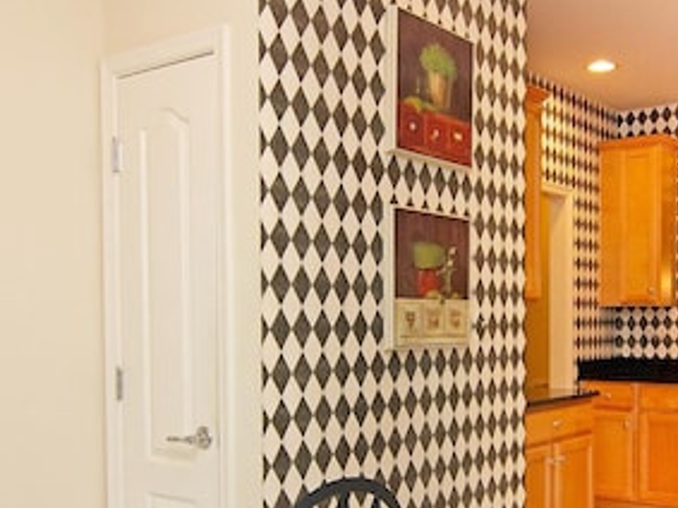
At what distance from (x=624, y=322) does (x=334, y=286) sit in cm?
383

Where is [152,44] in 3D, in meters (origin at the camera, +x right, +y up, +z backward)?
(-0.57, 0.64, -2.80)

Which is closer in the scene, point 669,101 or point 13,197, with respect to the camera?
point 13,197

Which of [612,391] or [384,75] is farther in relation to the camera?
[612,391]

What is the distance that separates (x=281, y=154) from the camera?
2555mm

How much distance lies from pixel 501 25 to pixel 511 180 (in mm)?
619

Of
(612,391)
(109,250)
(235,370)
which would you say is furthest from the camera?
(612,391)

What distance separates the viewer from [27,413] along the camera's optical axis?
8.88 feet

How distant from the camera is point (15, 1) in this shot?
9.17ft

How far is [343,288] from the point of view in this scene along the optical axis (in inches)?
107

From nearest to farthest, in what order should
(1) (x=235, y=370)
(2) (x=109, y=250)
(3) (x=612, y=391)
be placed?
(1) (x=235, y=370) → (2) (x=109, y=250) → (3) (x=612, y=391)

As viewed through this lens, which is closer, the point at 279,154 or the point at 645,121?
the point at 279,154

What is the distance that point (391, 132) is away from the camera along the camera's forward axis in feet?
9.52

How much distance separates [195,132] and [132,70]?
0.37 m

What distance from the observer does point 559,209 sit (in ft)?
18.0

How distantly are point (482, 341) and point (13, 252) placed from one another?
5.58 feet

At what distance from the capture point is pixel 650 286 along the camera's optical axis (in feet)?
18.2

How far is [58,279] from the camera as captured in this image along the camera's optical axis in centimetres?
281

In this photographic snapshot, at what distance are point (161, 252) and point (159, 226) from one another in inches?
3.3

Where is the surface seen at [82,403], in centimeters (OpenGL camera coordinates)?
(-84, -50, -284)

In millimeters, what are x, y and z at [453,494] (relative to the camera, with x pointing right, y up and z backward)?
(435, -911, -3107)

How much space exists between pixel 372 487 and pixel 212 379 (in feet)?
2.28

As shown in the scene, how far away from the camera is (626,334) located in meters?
5.90
